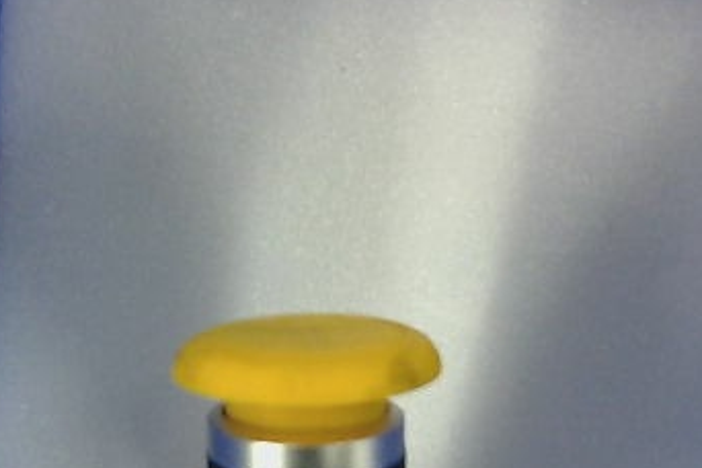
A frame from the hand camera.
[request] What is the longest measurement of the yellow-capped button located at (x=319, y=378) in millimetres? Leave out the unit.
[reply] 39
[request] I'd like the distance from the camera to the yellow-capped button located at (x=319, y=378). I need it in millimetres. Leave out the unit.
[reply] 136
